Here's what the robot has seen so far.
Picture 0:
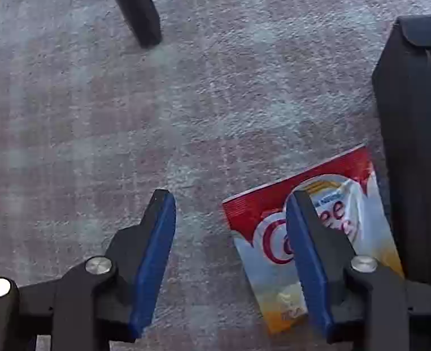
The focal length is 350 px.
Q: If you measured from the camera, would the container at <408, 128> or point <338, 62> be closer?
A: the container at <408, 128>
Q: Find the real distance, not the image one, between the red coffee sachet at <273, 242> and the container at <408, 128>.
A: 6.4 cm
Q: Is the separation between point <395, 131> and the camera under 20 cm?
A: yep
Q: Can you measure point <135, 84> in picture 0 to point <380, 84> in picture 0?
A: 10.5 cm
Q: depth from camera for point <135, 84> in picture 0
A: 15.2 cm
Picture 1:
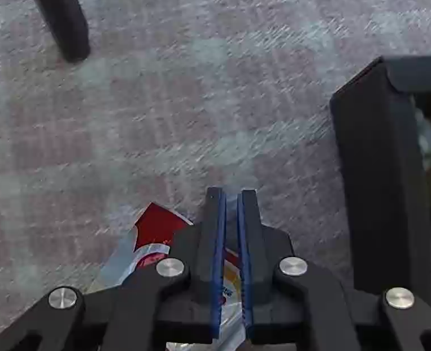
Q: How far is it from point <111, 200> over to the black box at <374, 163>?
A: 9.6 cm
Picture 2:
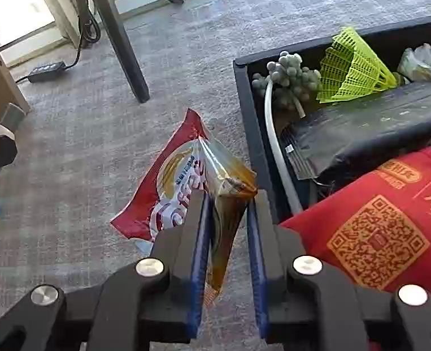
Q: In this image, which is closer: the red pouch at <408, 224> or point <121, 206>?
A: the red pouch at <408, 224>
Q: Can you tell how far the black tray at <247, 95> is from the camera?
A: 24.6 cm
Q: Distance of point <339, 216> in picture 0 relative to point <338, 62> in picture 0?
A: 6.3 cm
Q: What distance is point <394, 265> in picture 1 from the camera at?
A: 9.4 cm
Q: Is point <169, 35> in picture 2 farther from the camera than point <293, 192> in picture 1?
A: yep
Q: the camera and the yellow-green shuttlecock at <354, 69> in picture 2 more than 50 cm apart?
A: nope
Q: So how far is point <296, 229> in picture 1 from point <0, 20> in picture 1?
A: 16.6 cm
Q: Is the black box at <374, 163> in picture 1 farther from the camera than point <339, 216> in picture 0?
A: nope
